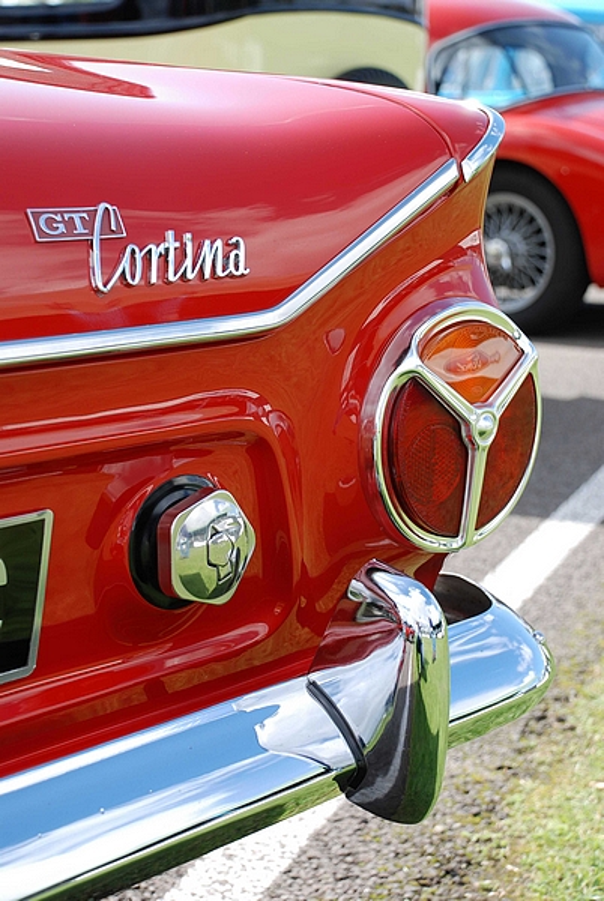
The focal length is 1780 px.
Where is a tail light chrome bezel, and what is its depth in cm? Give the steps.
Position in the image: (469, 424)
Edges: (433, 550), (478, 304)
Size in pixels = sqrt((478 - 433)^2 + (550 - 304)^2) = 250 px
True size: about 18.1 cm
Distance = focal length * true size / size in pixels = 1780 * 18.1 / 250 = 128.9 cm
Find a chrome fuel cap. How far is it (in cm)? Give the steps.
Position in the image: (190, 544)
Edges: (167, 608), (211, 482)
Size in pixels = sqrt((211 - 167)^2 + (608 - 482)^2) = 133 px
True size: about 8.9 cm
Distance = focal length * true size / size in pixels = 1780 * 8.9 / 133 = 119.1 cm
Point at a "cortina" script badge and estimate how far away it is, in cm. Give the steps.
Position in the image: (134, 256)
Edges: (30, 224), (248, 272)
Size in pixels = sqrt((248 - 30)^2 + (272 - 224)^2) = 223 px
True size: about 14.4 cm
Distance = focal length * true size / size in pixels = 1780 * 14.4 / 223 = 114.9 cm
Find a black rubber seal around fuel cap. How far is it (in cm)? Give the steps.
Position in the image: (151, 538)
Edges: (144, 598), (172, 479)
Size in pixels = sqrt((172 - 144)^2 + (598 - 479)^2) = 122 px
True size: about 8.2 cm
Distance = focal length * true size / size in pixels = 1780 * 8.2 / 122 = 119.6 cm
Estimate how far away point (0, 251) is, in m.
1.09
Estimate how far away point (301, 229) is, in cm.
122.7
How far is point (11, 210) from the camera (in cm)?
109.4
